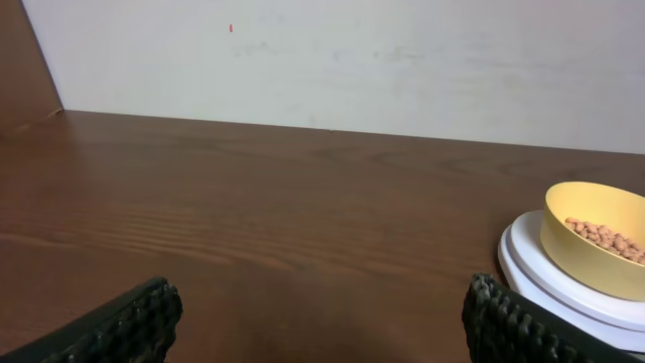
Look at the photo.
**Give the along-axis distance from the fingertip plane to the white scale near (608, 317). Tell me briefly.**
The white scale near (608, 317): 11.4 cm.

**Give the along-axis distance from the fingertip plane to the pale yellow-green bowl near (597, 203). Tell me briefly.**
The pale yellow-green bowl near (597, 203): 21.4 cm.

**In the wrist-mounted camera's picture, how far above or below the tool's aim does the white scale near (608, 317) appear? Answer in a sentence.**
Offset is 13.6 cm down.

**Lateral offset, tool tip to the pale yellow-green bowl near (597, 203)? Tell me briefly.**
27.4 cm to the right, approximately.

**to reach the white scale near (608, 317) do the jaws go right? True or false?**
true

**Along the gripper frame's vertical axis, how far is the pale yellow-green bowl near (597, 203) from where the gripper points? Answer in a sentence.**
Move the gripper 9.0 cm down.

